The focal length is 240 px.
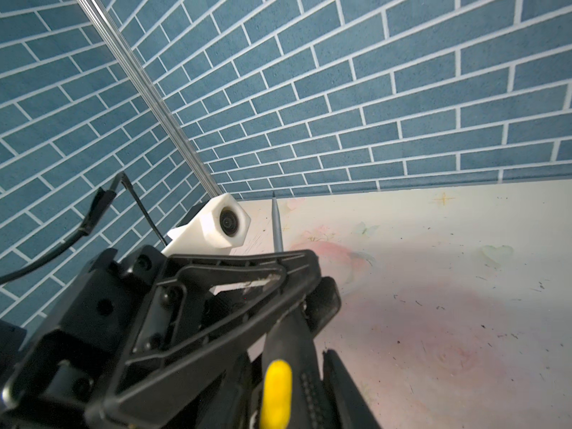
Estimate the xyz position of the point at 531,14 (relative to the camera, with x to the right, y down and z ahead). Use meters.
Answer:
(0.310, -0.237, 0.319)

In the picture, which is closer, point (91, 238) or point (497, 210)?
point (497, 210)

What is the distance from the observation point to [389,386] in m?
0.275

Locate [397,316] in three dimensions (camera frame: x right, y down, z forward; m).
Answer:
(0.153, 0.132, 0.329)

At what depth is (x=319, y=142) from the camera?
578mm

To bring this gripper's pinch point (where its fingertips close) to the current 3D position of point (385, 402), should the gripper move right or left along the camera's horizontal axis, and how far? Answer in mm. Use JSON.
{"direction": "right", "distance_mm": 114}

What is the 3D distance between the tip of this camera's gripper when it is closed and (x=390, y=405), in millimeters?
252

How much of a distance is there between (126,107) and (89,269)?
726 millimetres

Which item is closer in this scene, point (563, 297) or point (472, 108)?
point (563, 297)

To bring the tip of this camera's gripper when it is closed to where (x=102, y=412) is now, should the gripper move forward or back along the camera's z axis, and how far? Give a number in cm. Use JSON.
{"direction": "back", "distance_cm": 1.7}

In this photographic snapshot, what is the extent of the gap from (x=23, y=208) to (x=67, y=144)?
16.0cm

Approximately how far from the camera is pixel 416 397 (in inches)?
10.11

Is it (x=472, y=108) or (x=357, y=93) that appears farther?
(x=357, y=93)

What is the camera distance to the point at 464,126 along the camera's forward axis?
0.426m

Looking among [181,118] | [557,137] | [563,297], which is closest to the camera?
[563,297]

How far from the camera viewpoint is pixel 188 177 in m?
0.821

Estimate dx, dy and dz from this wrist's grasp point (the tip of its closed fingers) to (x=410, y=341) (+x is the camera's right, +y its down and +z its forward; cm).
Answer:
(15.9, 9.6, 20.8)

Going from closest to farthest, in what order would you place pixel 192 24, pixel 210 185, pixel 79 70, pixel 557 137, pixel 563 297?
pixel 563 297, pixel 557 137, pixel 192 24, pixel 79 70, pixel 210 185

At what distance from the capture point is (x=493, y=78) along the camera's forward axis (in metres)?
0.372

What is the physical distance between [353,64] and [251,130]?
0.296 meters

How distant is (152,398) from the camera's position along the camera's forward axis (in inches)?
3.08

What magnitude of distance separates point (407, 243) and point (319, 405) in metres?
0.400

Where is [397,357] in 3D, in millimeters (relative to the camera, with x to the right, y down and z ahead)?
(137, 165, 293)

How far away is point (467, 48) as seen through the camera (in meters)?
0.365

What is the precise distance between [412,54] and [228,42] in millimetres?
359

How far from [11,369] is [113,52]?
0.808m

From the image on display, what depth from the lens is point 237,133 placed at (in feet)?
2.220
